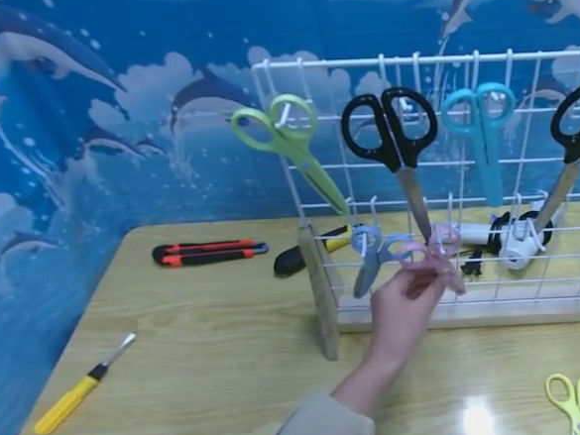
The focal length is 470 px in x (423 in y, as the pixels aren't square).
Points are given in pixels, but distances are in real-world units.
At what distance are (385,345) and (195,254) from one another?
1.292 ft

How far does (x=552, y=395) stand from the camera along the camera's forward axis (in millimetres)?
450

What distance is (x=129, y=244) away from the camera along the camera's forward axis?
2.557 ft

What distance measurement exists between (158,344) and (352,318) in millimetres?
244

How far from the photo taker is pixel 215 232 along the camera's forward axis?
761 millimetres

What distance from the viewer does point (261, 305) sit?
656 mm

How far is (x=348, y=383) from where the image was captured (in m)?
0.403

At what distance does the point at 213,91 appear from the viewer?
0.635 metres

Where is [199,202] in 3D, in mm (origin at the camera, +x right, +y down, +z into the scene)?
(-130, -23, 775)

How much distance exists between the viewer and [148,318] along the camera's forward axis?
0.675 metres

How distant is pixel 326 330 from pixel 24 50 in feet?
1.597

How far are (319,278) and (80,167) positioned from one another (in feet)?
1.351

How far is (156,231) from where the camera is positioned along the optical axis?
79.1 centimetres

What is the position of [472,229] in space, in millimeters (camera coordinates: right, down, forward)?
(260, 19, 644)

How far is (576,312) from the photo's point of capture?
50.5 cm

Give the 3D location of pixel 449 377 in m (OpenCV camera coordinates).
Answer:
(0.177, 0.203, 0.504)

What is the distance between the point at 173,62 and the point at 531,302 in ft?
1.745
